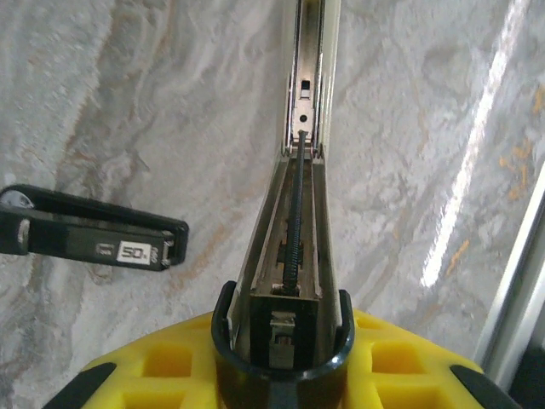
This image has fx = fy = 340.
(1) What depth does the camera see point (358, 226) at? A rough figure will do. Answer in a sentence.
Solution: The camera is 22 cm from point (358, 226).
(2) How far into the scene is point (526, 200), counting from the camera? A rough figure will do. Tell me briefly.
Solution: 21 cm.
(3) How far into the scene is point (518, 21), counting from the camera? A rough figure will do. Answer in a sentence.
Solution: It's roughly 20 cm from the lens.
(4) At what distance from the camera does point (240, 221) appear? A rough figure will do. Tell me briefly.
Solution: Looks like 24 cm.
